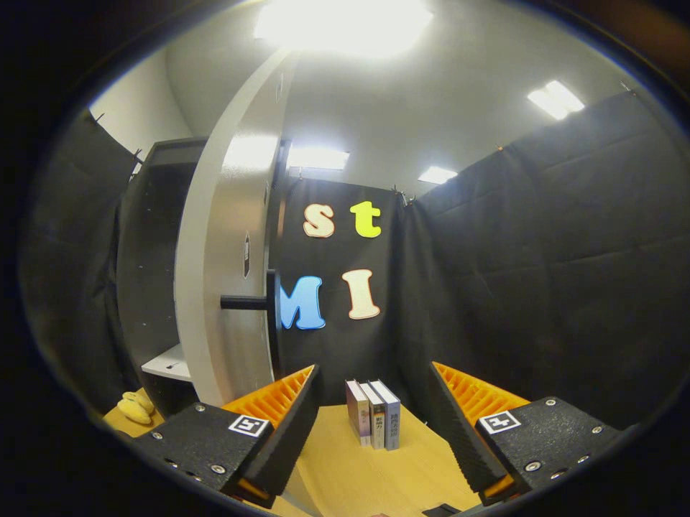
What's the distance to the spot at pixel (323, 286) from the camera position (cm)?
about 40.2cm

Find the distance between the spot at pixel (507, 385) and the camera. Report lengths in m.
about 0.196m

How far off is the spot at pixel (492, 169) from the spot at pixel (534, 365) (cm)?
about 29.9cm

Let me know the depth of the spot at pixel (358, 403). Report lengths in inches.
about 6.3in

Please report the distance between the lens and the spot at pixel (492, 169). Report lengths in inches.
about 9.9in

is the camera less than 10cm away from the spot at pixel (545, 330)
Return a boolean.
false

